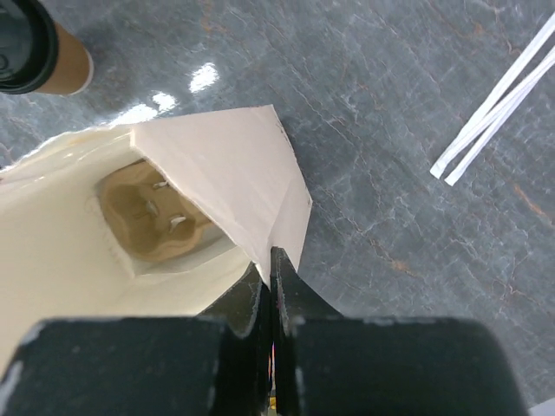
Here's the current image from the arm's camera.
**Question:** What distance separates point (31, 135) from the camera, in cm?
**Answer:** about 39.9cm

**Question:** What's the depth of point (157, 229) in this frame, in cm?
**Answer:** about 34.4cm

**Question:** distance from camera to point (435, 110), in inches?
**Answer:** about 15.5in

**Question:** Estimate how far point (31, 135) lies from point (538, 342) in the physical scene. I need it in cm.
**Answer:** about 68.7cm

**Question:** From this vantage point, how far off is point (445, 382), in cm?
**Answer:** about 3.0cm

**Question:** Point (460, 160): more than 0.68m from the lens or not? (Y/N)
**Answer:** N

